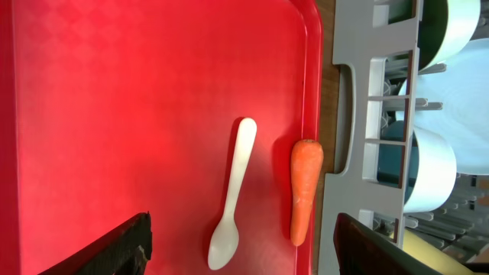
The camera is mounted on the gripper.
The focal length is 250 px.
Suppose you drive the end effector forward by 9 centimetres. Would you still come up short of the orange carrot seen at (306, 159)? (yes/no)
Yes.
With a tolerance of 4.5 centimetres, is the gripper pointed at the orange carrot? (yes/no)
No.
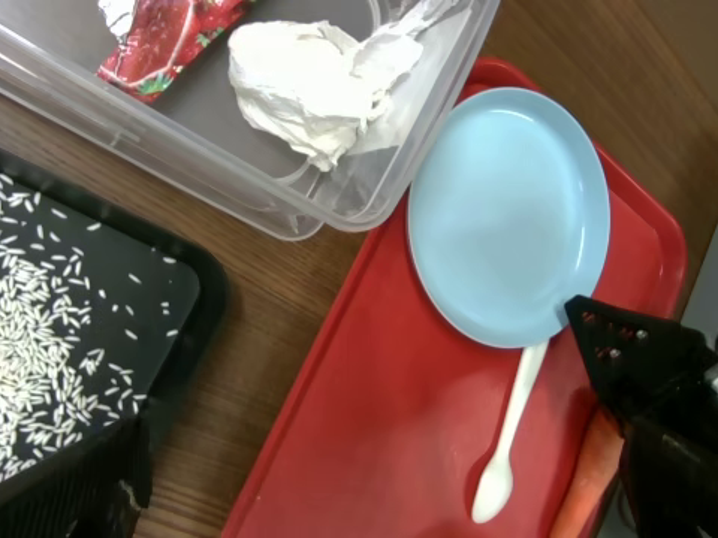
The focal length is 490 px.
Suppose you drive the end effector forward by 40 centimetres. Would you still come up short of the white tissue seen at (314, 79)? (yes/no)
No.
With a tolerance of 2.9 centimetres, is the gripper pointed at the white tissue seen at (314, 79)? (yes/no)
No.
